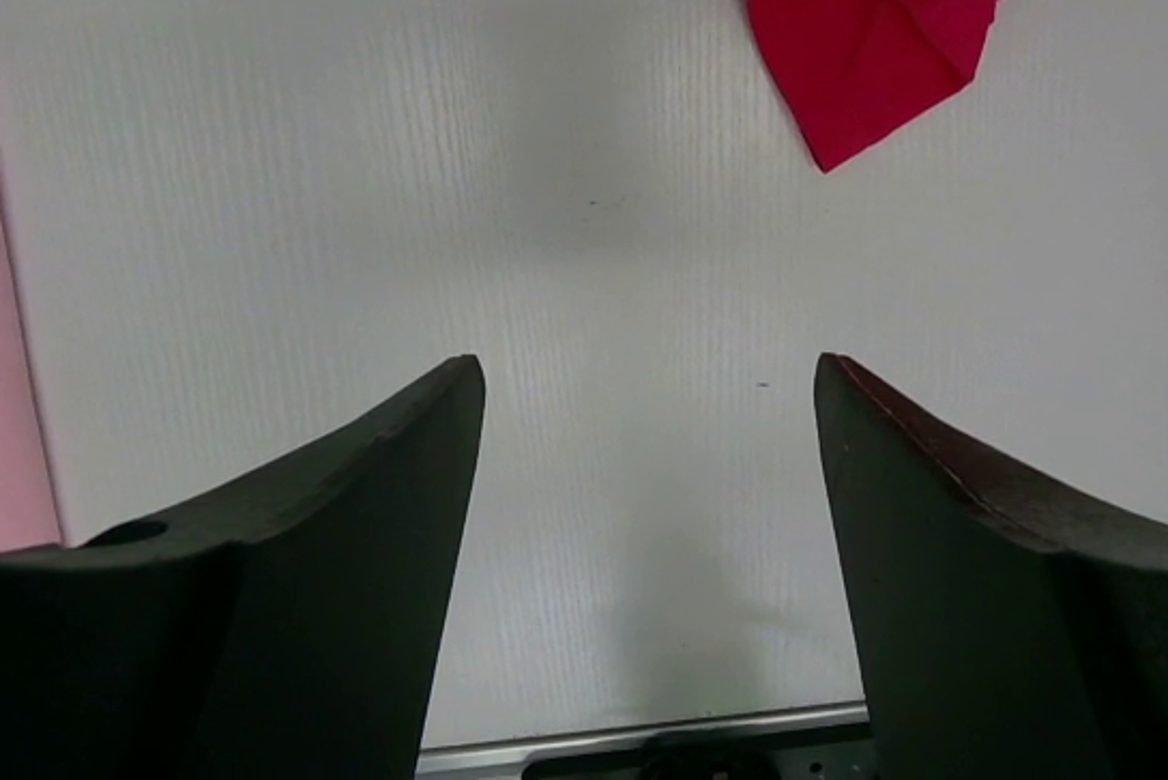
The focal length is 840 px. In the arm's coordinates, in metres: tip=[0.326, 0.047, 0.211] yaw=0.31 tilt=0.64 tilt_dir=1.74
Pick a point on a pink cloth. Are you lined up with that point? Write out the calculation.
Pink cloth: at (9, 501)
Where the gripper would land if lowered straight down: (600, 198)
Error right in the image: about -0.252 m
Error up in the image: about -0.124 m
Image right, in the arm's axes = (cos(yaw), sin(yaw)) = (cos(0.31), sin(0.31)) = (0.952, 0.305)
Image up, in the arm's axes = (-sin(yaw), cos(yaw)) = (-0.305, 0.952)
Move = error right * image right + error up * image up = -0.252 * (0.952, 0.305) + (-0.124) * (-0.305, 0.952) = (-0.202, -0.195) m
New position = tip + move = (0.326, 0.047) + (-0.202, -0.195) = (0.124, -0.148) m
Distance to move = sqrt((-0.202)^2 + (-0.195)^2) = 0.281 m
Lined up (within 0.02 m)? 0.281 >= 0.02, so no
